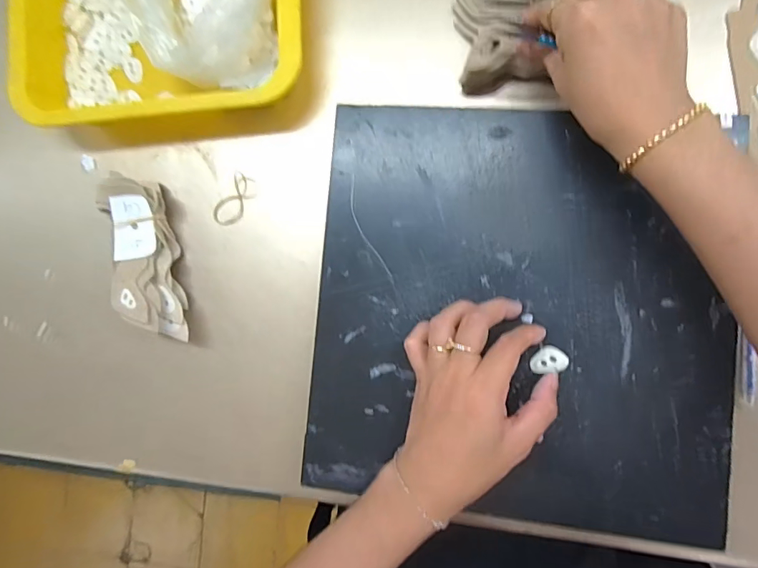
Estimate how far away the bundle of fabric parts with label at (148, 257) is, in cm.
37.7
